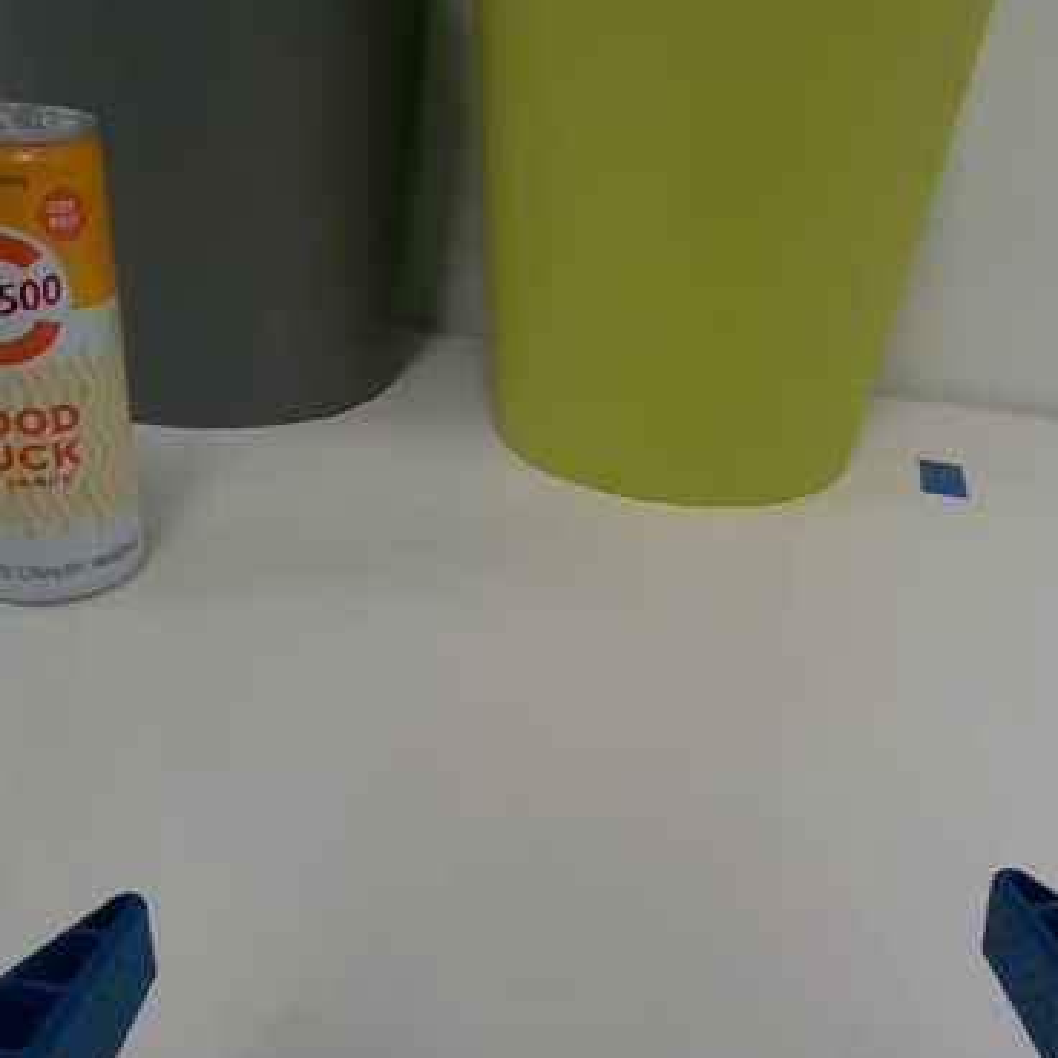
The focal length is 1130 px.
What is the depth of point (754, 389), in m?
0.412
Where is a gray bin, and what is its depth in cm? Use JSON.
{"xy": [199, 84], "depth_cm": 38.7}
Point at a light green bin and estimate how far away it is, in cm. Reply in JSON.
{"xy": [725, 130], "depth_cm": 35.9}
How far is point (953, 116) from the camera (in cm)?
39.6
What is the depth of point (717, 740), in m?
0.306
